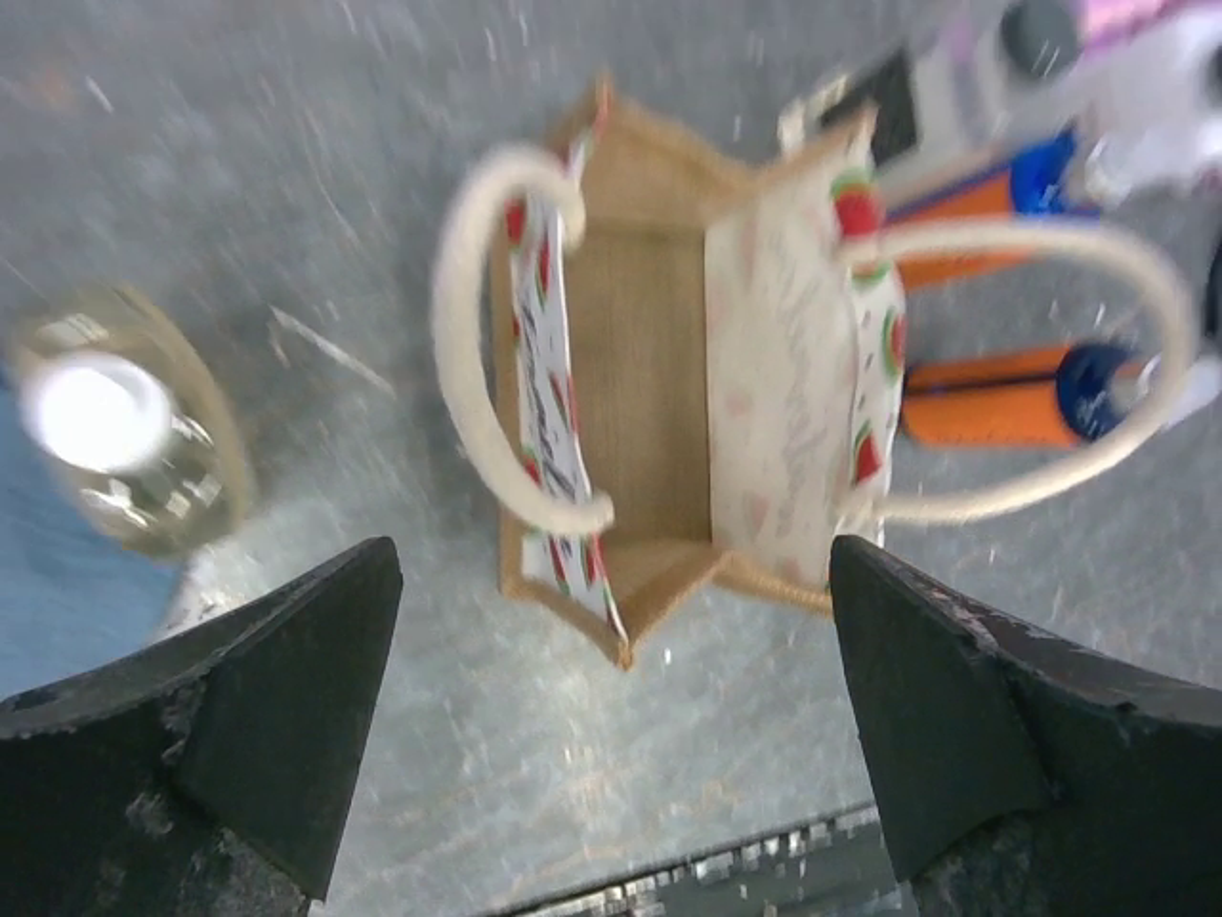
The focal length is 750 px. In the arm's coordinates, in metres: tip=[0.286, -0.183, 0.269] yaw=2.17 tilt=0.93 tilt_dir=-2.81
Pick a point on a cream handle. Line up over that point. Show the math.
Cream handle: pixel (1114, 249)
Where the gripper would land: (449, 497)
Offset right in the image ≈ 0.193 m
Offset up in the image ≈ 0.089 m
Image right, in the arm's axes = (cos(yaw), sin(yaw)) = (cos(2.17), sin(2.17)) = (-0.564, 0.826)
Image up, in the arm's axes = (-sin(yaw), cos(yaw)) = (-0.826, -0.564)
Move = offset right × image right + offset up × image up = 0.193 × (-0.564, 0.826) + 0.089 × (-0.826, -0.564) = (-0.182, 0.109) m
New position = tip + move = (0.286, -0.183) + (-0.182, 0.109) = (0.104, -0.074) m
Length of the move = √((-0.182)² + 0.109²) = 0.212 m
Lined up before moving (within 0.02 m)? 0.212 ≥ 0.02, so no
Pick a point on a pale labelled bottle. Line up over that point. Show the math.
Pale labelled bottle: pixel (125, 409)
Where the gripper would land: (449, 497)
Offset right in the image ≈ -0.106 m
Offset up in the image ≈ 0.033 m
Image right, in the arm's axes = (cos(yaw), sin(yaw)) = (cos(2.17), sin(2.17)) = (-0.564, 0.826)
Image up, in the arm's axes = (-sin(yaw), cos(yaw)) = (-0.826, -0.564)
Move = offset right × image right + offset up × image up = -0.106 × (-0.564, 0.826) + 0.033 × (-0.826, -0.564) = (0.033, -0.106) m
New position = tip + move = (0.286, -0.183) + (0.033, -0.106) = (0.319, -0.289) m
Length of the move = √(0.033² + (-0.106)²) = 0.111 m
Lined up before moving (within 0.02 m)? 0.111 ≥ 0.02, so no
